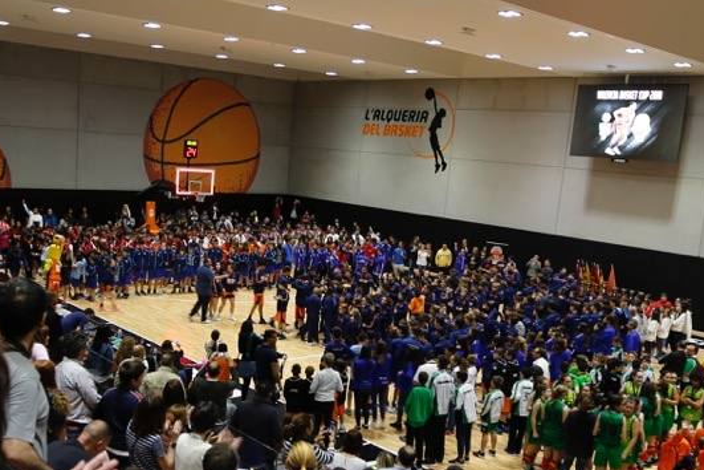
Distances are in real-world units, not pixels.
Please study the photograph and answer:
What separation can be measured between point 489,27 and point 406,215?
13.8m

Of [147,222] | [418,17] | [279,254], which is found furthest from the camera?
[147,222]

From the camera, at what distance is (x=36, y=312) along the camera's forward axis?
2.94 metres

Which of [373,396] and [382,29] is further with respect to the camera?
[382,29]

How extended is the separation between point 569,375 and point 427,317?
3718 millimetres

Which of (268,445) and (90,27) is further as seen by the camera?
(90,27)

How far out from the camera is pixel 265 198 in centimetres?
3152

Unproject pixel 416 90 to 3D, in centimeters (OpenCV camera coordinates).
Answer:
(201, -457, 2782)

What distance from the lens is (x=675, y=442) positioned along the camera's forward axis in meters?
8.77

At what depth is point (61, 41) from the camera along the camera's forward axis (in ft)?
76.3

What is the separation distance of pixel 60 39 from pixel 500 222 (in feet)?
44.6

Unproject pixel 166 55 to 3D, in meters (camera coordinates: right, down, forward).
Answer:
(-5.82, -5.46, 25.84)

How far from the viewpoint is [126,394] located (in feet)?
21.6

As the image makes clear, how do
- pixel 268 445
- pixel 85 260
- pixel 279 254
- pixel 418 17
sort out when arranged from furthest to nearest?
pixel 279 254 > pixel 85 260 > pixel 418 17 > pixel 268 445

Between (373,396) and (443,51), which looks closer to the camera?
(373,396)

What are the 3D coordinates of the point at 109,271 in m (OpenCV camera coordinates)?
(-5.23, 0.81, 17.33)

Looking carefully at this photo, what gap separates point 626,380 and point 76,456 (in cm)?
917

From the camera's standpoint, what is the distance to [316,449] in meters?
6.90

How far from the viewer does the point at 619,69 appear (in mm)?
20595

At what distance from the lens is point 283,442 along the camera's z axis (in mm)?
6990

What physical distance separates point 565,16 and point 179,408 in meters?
8.31

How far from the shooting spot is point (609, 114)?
2205 cm

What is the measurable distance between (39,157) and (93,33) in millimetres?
5526
